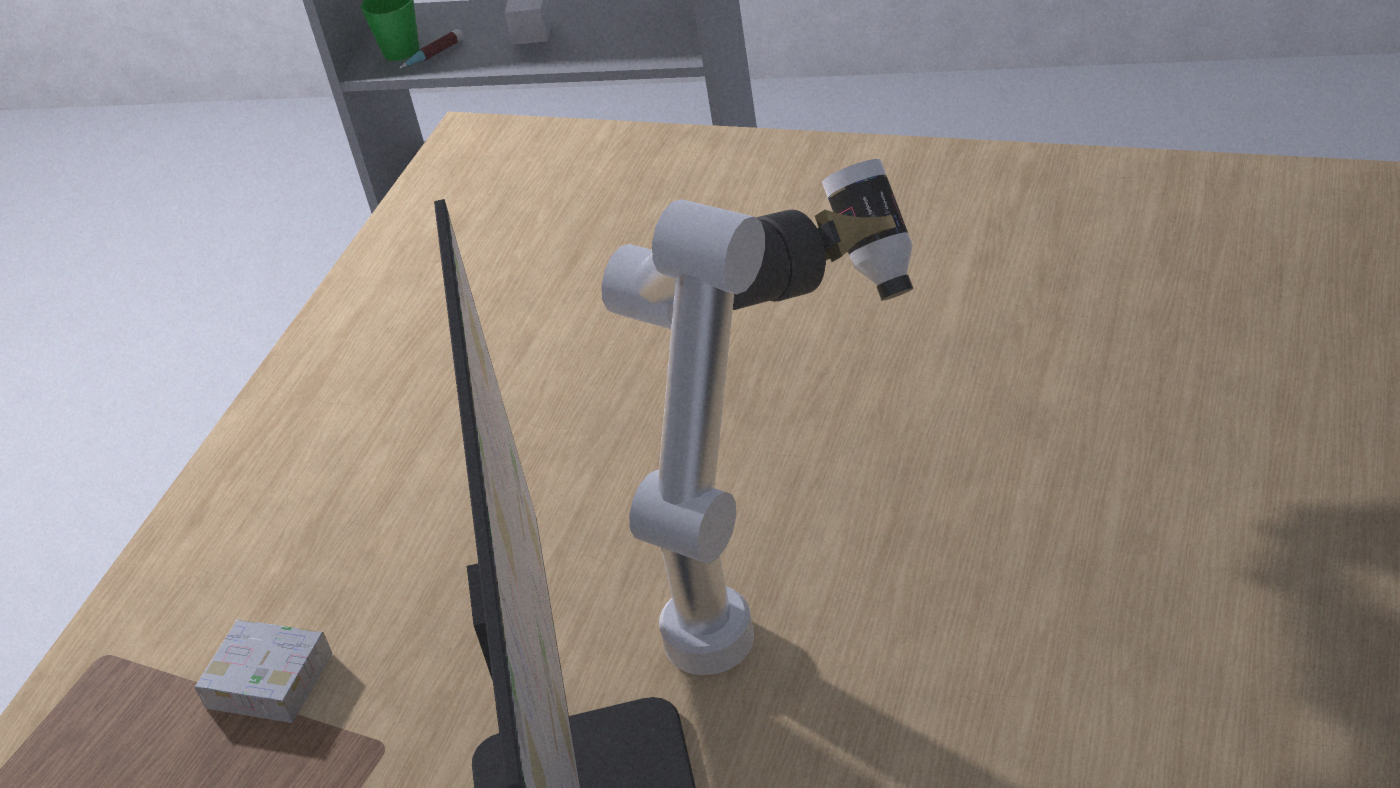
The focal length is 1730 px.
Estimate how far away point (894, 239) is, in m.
1.50
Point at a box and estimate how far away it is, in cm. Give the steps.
Pixel: (264, 670)
Edge pixels: (211, 661), (317, 679)
Size in the image = √((317 − 211)² + (679 − 661)²) = 108 px
Actual size ≈ 9.3 cm
Distance from the camera = focal length × actual size / size in the image = 1730 × 9.3 / 108 = 149.0 cm
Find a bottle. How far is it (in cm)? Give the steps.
Pixel: (882, 247)
Edge pixels: (849, 166), (897, 295)
Size in the image = √((897 − 849)² + (295 − 166)²) = 138 px
Actual size ≈ 12.0 cm
Distance from the camera = focal length × actual size / size in the image = 1730 × 12.0 / 138 = 150.4 cm
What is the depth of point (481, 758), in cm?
138.3
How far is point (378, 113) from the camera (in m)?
2.62
